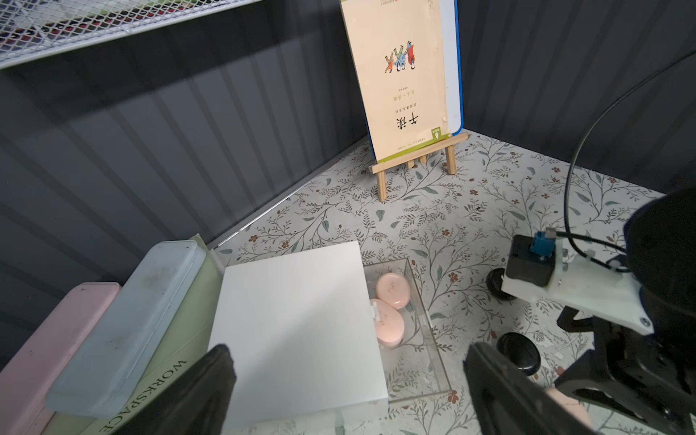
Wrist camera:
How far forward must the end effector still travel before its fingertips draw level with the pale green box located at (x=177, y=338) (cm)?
14.5
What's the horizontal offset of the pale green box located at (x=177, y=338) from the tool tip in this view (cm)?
left: 21.1
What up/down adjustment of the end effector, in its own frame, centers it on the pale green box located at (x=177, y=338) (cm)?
down: 17.5
